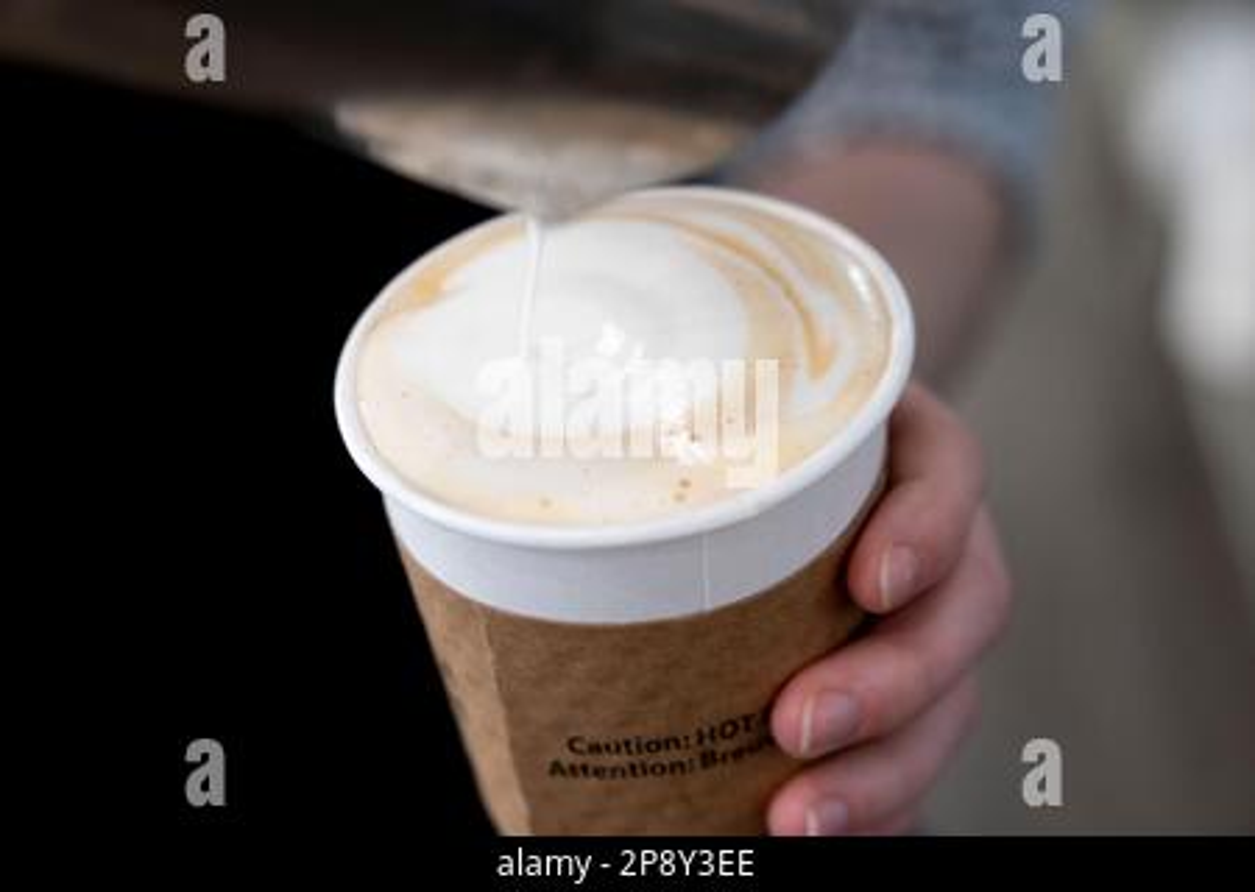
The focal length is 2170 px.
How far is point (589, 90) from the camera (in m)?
0.315
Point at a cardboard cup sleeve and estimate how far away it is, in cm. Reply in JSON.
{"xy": [640, 670], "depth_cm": 34.4}
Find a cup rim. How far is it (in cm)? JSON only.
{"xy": [687, 517], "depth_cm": 32.8}
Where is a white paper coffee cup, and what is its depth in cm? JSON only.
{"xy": [626, 595], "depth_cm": 33.5}
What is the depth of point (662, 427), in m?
0.344
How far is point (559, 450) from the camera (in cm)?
34.2
